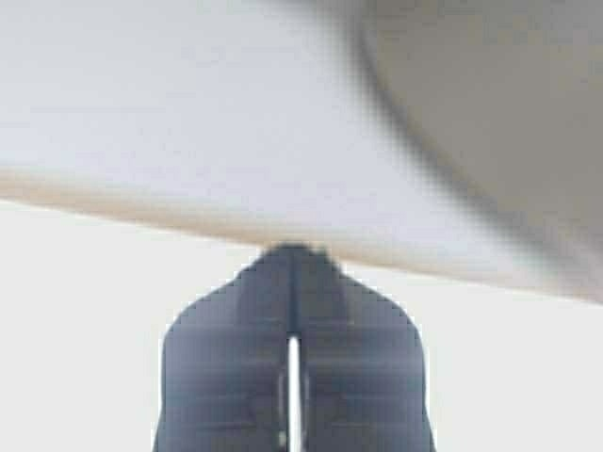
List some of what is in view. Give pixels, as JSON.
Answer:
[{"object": "pot", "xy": [490, 123]}, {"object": "pale grey cabinet floor", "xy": [171, 104]}]

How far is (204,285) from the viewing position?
537 millimetres

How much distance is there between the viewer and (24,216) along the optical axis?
1.713 ft

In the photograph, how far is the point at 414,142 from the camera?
21.70 inches
